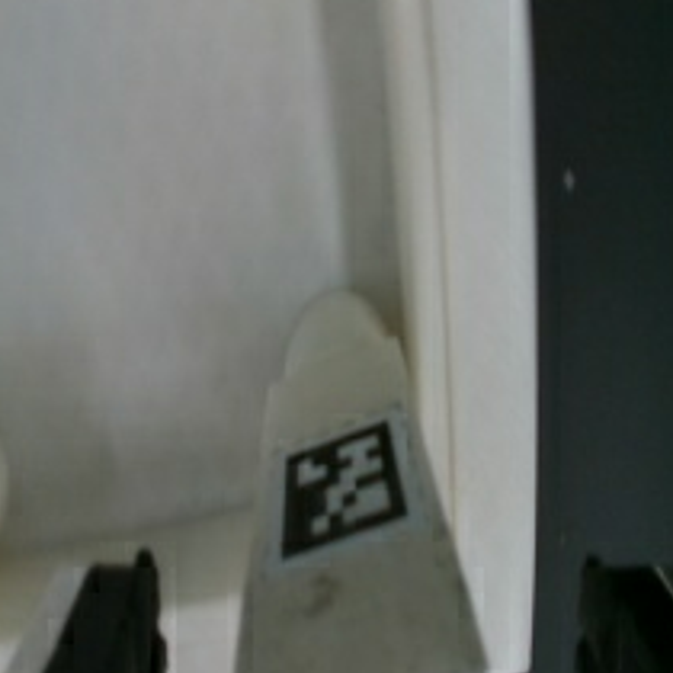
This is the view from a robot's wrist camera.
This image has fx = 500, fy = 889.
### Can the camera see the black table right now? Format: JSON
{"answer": true}

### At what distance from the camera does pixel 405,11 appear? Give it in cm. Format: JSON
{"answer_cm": 11.2}

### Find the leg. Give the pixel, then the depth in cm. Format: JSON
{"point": [357, 459], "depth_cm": 9.5}

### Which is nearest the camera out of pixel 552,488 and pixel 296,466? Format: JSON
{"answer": "pixel 296,466"}

